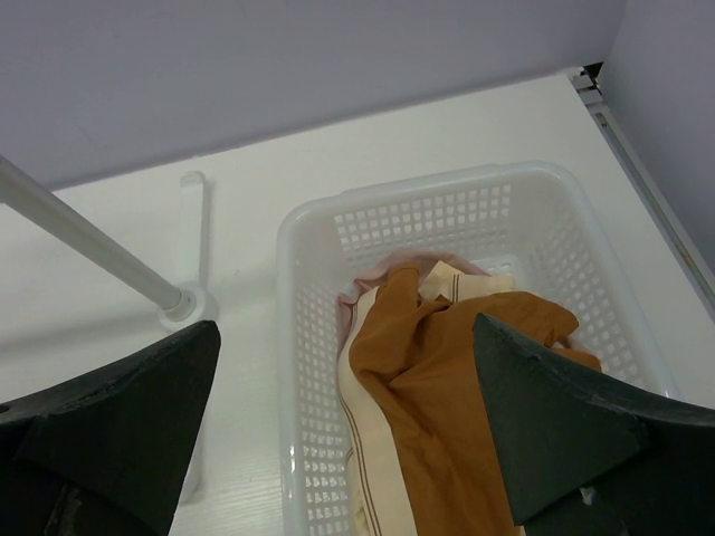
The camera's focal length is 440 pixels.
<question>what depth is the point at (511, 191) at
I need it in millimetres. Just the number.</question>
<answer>394</answer>
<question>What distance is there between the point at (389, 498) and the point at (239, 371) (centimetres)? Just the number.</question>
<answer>19.9</answer>
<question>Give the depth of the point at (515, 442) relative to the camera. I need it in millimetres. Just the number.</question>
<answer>110</answer>
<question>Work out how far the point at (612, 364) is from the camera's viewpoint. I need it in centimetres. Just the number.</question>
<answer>33.0</answer>
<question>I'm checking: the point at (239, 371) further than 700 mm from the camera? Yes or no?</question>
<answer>No.</answer>
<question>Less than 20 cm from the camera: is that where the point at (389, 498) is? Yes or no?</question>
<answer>No.</answer>
